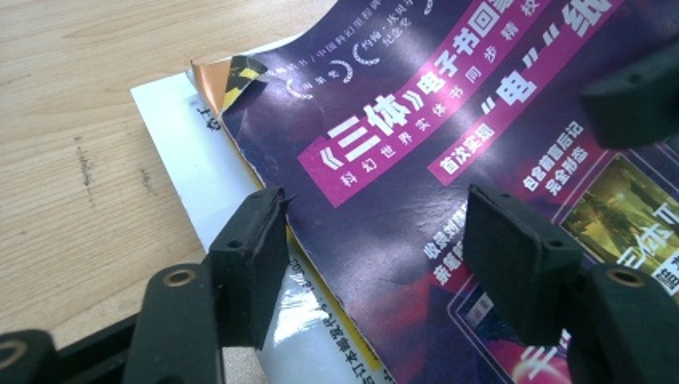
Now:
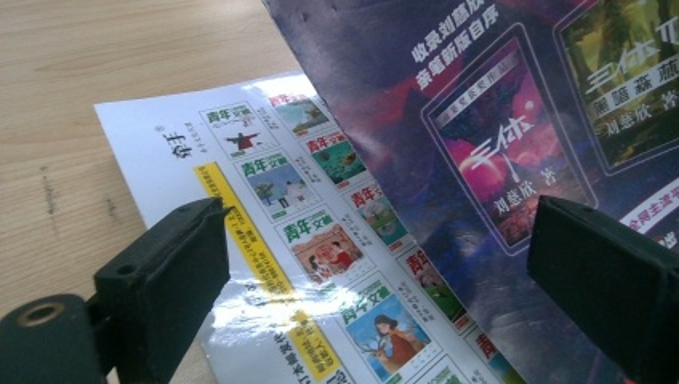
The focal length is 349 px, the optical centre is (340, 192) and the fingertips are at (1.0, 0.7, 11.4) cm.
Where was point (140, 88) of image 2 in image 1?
[168, 51]
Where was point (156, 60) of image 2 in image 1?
[184, 23]
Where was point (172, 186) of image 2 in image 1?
[207, 163]
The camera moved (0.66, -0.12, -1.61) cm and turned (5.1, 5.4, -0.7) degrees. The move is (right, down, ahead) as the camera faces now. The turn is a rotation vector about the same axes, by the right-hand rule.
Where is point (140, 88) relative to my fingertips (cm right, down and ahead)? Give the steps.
Match in image 1: (168, 51)
Lens distortion: small
With the camera's turn undone = (168, 51) rotated by (-5.1, -5.4, 0.7) degrees = (133, 77)
Disparity in y = 77 - 88 = -11 px
Pixels from centre = 77 - 192 = -115 px
Depth = (focal length * move down - pixels from centre * move ahead) / disparity = (349 * (-0.12) - (-115) * (-1.61)) / (-11) = (-41.88 - 185.15) / (-11) = -227.03 / (-11) = 20.6 cm
Right of the camera = (x - centre x) * depth / focal length = (140 - 340) * 20.6 / 349 = -11.8 cm
Down from the camera = (y - centre y) * depth / focal length = (88 - 192) * 20.6 / 349 = -6.1 cm
Offset = (right, down, depth) - fingertips = (-11.8, -6.1, 20.6) - (1.0, 0.7, 11.4) = (-12.8, -6.8, 9.2) cm
Would the fingertips close on that exact spot? no
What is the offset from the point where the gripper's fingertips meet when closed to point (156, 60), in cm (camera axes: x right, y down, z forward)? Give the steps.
Match in image 1: (184, 23)
Lens distortion: small
With the camera's turn undone = (184, 23) rotated by (-5.1, -5.4, 0.7) degrees = (152, 51)
Disparity in y = 51 - 60 = -9 px, too small to triangulate
Depth by eye ≈ 22.0 cm
Right of the camera ≈ -11.7 cm
Down from the camera ≈ -8.5 cm
Offset = (right, down, depth) - fingertips = (-11.7, -8.5, 22.0) - (1.0, 0.7, 11.4) = (-12.7, -9.2, 10.6) cm
Would the fingertips close on that exact spot? no
